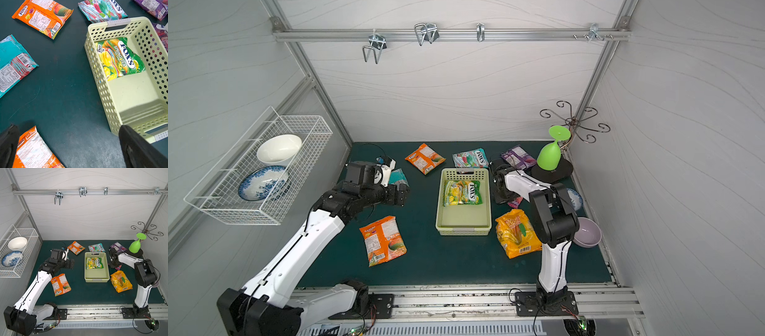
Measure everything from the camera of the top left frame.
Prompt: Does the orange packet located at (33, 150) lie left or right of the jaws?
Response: left

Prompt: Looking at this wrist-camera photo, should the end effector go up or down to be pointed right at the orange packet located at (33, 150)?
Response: down

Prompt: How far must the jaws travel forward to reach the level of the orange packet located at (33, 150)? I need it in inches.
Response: 3in

